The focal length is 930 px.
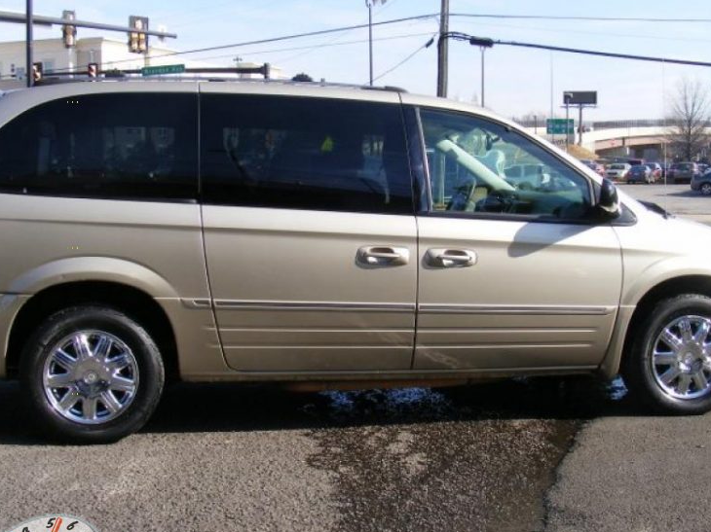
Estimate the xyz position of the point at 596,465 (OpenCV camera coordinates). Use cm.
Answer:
(125, 103, 484)

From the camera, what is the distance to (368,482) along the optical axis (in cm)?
456

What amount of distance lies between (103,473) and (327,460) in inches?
44.9

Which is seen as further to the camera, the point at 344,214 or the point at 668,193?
the point at 668,193

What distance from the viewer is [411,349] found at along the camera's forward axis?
17.1 feet

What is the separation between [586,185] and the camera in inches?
216

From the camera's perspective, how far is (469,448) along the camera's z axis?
201 inches

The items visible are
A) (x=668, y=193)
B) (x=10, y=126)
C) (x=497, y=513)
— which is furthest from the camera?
(x=668, y=193)

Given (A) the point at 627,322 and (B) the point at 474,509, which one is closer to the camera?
(B) the point at 474,509

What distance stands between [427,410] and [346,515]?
1836 mm

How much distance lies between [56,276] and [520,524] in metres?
2.64

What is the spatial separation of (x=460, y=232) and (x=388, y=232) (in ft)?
1.36

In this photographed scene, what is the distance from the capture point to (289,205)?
502 cm

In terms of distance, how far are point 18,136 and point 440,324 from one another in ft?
8.29

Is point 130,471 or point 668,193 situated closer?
point 130,471

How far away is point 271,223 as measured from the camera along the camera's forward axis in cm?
497

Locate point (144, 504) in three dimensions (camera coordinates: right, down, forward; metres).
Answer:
(-0.96, 1.09, 4.23)

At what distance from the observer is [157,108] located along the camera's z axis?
5.09m

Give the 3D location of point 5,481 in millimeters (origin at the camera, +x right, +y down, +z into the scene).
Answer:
(-1691, 1044, 4463)

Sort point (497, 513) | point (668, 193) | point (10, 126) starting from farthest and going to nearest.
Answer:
point (668, 193)
point (10, 126)
point (497, 513)

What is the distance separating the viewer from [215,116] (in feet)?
16.7

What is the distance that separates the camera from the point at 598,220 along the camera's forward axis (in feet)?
17.7

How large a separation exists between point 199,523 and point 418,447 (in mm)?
1506
